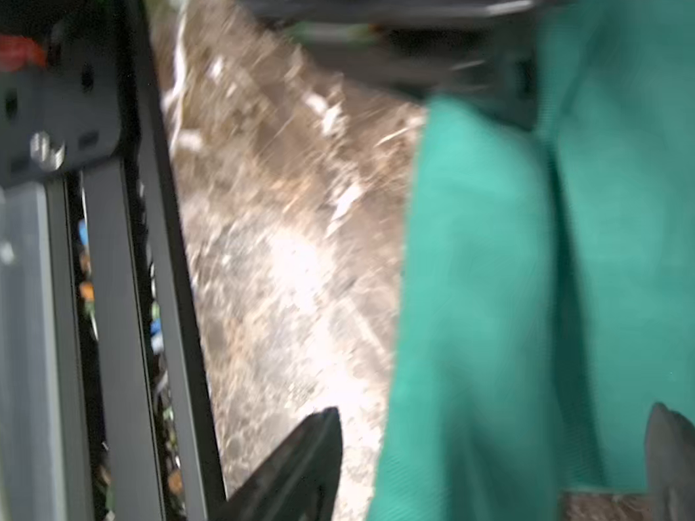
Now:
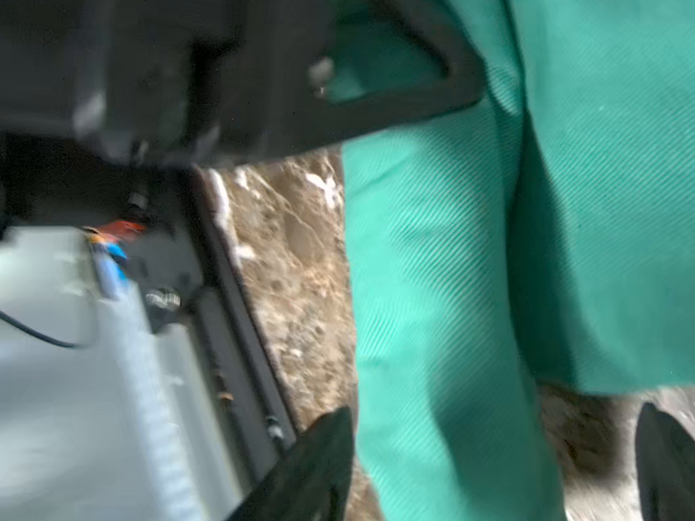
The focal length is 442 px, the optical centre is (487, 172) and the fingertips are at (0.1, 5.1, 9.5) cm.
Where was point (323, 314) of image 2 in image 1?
[277, 229]
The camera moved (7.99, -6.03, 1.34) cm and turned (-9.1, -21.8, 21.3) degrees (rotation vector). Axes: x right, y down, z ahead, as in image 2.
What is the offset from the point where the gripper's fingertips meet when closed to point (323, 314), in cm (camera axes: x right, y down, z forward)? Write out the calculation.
Same point in image 1: (277, 229)
Lens distortion: small
Without the rotation = (277, 229) rotated by (9.1, 21.8, -21.3) degrees = (476, 193)
Shift in x = 476 - 323 = 153 px
Pixels from centre = 476 - 487 = -11 px
Depth = (focal length · move right - pixels from centre · move ahead) / shift = (442 · 7.99 - (-11) · 1.34) / 153 = (3531.58 - (-14.74)) / 153 = 3546.32 / 153 = 23.2 cm
Right of the camera ≈ -8.5 cm
Down from the camera ≈ 6.9 cm
Offset = (right, down, depth) - fingertips = (-8.5, 6.9, 23.2) - (0.1, 5.1, 9.5) = (-8.6, 1.8, 13.7) cm
Between the fingers? no
